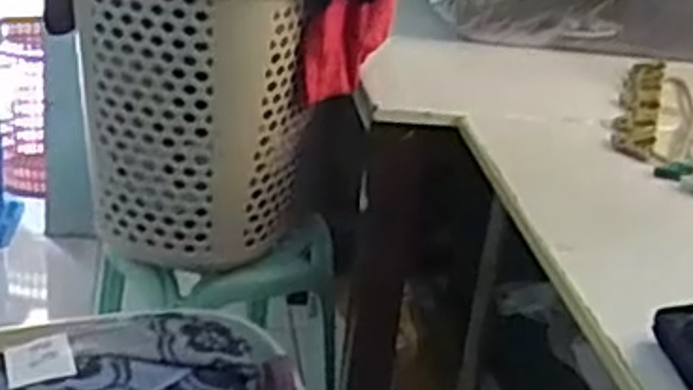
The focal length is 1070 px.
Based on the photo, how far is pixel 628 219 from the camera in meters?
1.165

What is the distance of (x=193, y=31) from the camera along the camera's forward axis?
123.3 centimetres

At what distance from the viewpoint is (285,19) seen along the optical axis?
1.258 m

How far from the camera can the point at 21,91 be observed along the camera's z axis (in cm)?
255.8

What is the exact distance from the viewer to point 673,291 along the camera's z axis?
110.5cm

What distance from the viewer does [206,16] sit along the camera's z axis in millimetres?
1221

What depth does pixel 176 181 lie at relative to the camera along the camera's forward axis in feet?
4.371

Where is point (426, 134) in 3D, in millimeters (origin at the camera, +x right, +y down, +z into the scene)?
(99, -73, 1314)

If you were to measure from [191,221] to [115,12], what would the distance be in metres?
0.273

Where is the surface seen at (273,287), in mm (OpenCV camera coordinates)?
(-99, 127, 1478)

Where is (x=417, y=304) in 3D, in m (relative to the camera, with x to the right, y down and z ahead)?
(0.141, 0.218, 2.125)

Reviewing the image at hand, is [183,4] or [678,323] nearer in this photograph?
[678,323]

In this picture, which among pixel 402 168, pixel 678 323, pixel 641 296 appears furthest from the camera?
pixel 402 168

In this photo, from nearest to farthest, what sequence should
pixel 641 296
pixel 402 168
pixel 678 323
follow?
1. pixel 678 323
2. pixel 641 296
3. pixel 402 168

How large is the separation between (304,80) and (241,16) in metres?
0.126

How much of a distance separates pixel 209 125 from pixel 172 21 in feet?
0.426

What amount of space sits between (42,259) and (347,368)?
105.8 centimetres

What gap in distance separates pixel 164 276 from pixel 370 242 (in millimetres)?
276

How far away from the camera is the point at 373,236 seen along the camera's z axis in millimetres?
1407

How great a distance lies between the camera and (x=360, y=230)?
1.429 m

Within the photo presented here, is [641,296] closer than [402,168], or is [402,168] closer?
[641,296]

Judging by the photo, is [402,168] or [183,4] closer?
[183,4]

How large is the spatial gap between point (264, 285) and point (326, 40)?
0.363m
